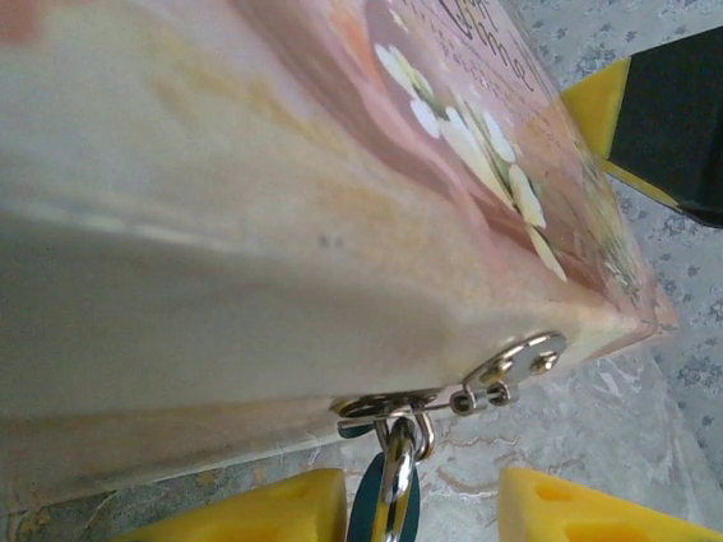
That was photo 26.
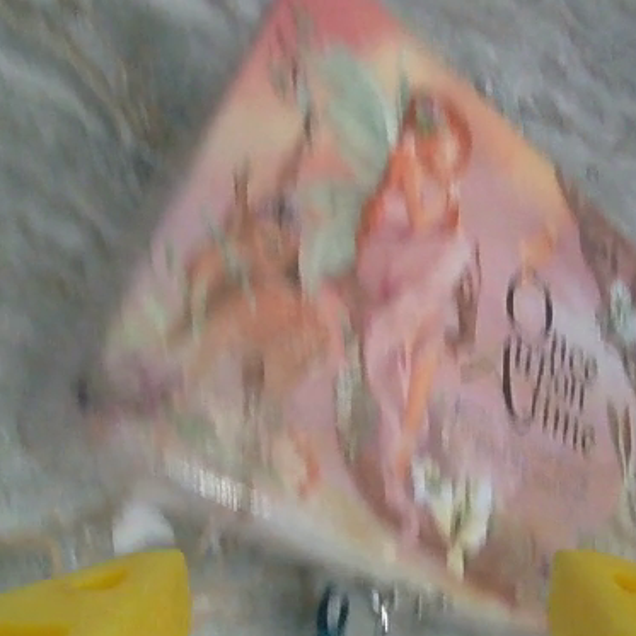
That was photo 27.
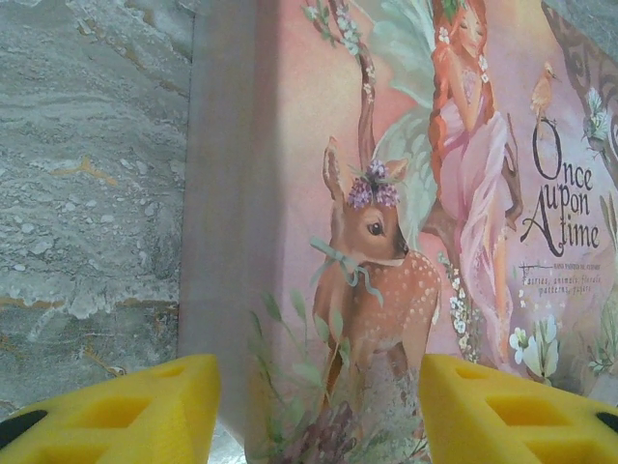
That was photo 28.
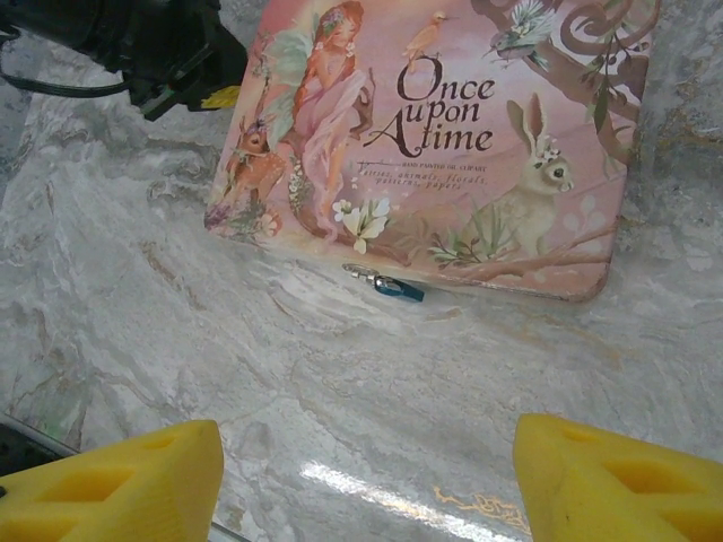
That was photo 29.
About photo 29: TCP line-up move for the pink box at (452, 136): Right: 1.8 inches, up: 1.5 inches.
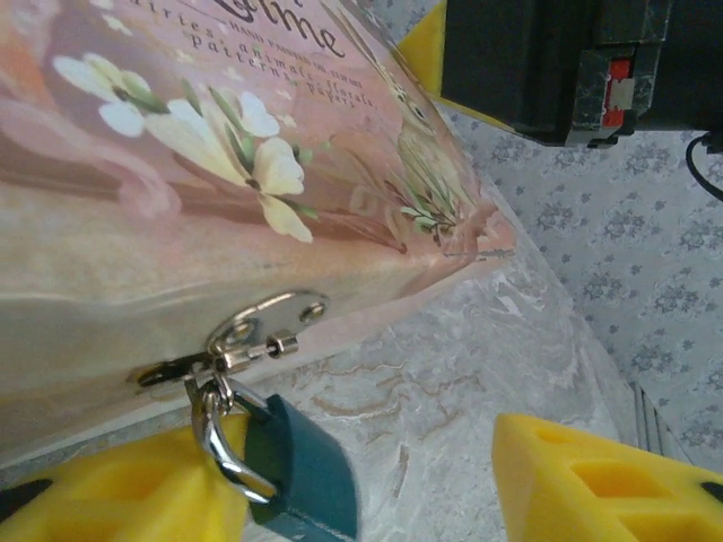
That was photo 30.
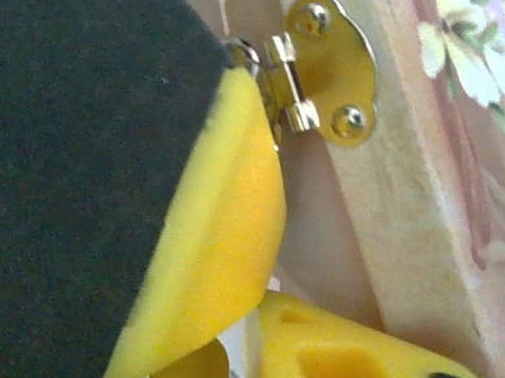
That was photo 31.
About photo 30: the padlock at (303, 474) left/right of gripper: Left.
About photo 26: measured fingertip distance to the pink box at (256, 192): 2.9 inches.
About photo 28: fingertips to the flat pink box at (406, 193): Right: 1.0 inches, up: 1.4 inches, forward: 1.3 inches.
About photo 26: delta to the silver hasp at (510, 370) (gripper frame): Right: 0.5 inches, up: 1.3 inches, back: 0.4 inches.
